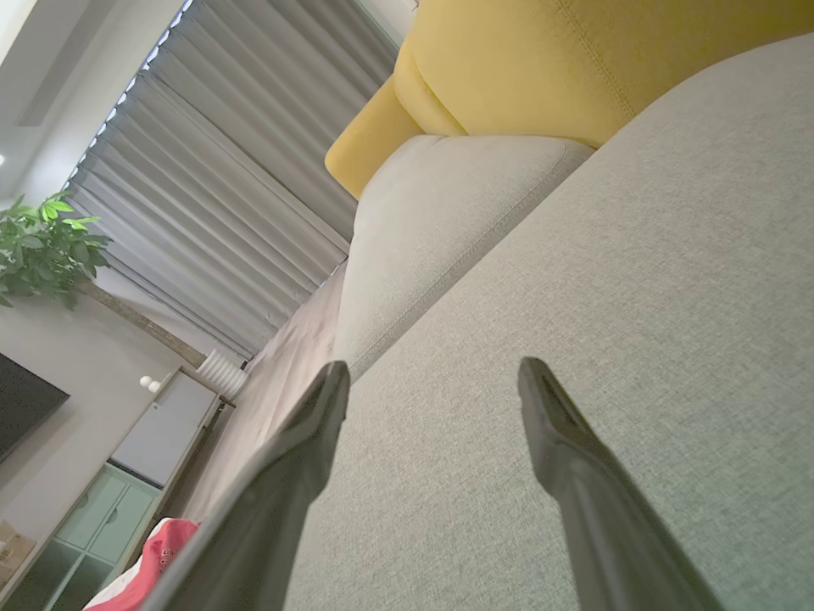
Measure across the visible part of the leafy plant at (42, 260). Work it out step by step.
Actual size ≈ 66.1 cm
Opposite edges: (42, 296), (44, 200)
Size in pixels = √((44 - 42)² + (296 - 200)²) = 96 px
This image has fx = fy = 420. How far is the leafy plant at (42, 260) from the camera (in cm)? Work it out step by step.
Depth = focal length × actual size / size in pixels = 420 × 66.1 / 96 = 289.2 cm
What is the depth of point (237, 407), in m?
3.03
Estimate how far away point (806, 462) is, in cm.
13.5
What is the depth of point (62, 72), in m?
2.80
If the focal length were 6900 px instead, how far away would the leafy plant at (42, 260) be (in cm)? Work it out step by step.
Depth = focal length × actual size / size in pixels = 6900 × 66.1 / 96 = 4750.9 cm
